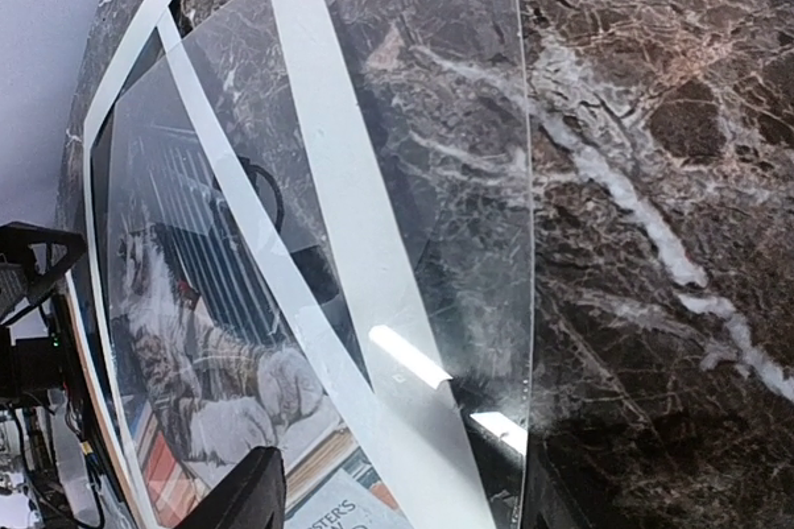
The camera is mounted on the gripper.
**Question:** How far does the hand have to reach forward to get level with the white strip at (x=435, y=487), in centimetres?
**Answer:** 0.8 cm

